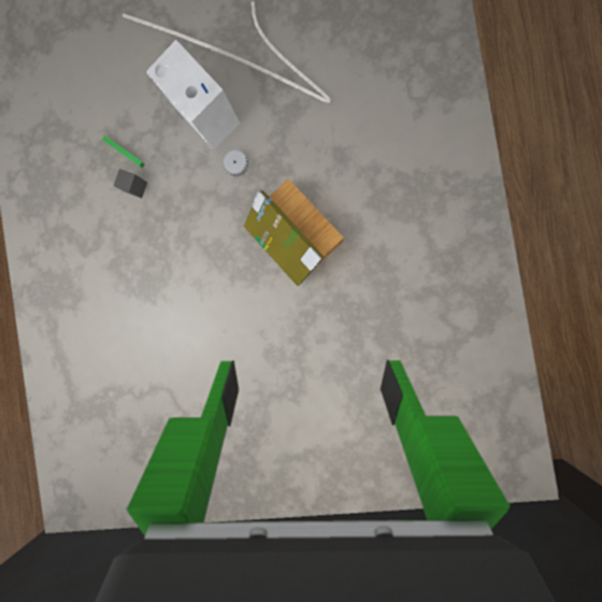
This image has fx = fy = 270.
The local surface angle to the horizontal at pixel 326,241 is 0°.
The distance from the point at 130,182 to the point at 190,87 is 17.4 centimetres.
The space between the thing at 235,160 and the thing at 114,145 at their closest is 14.8 centimetres.
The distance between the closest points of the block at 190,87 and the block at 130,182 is 12.3 centimetres.
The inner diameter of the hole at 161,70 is 2.2 centimetres.
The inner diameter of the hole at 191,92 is 1.9 centimetres.
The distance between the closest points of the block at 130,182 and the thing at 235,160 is 14.4 centimetres.
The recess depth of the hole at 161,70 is 0.6 centimetres.
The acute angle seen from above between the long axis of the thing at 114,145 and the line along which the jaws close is 36°.
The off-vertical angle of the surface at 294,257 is 47°.
